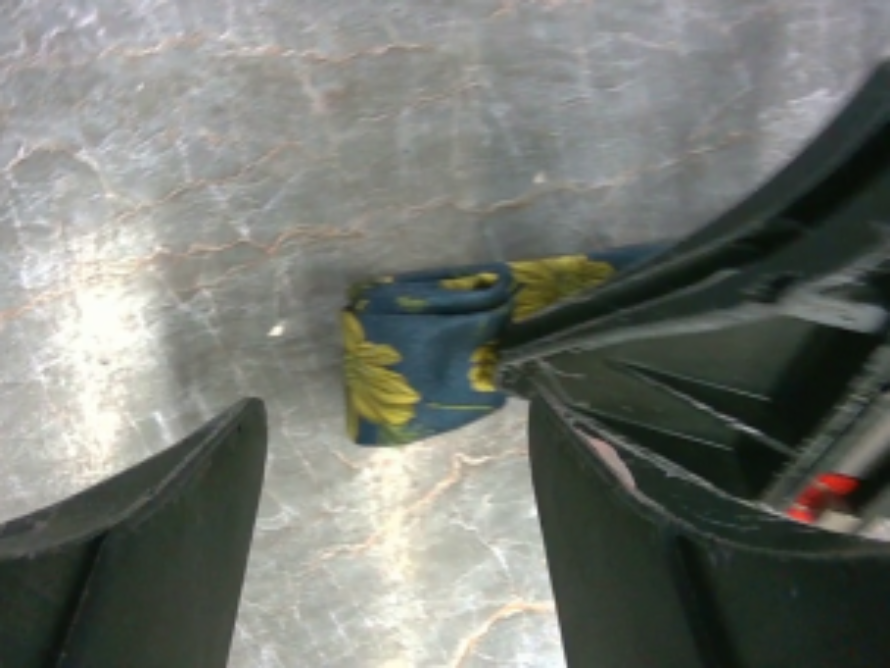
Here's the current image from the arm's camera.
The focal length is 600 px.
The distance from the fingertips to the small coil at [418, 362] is 23 millimetres.
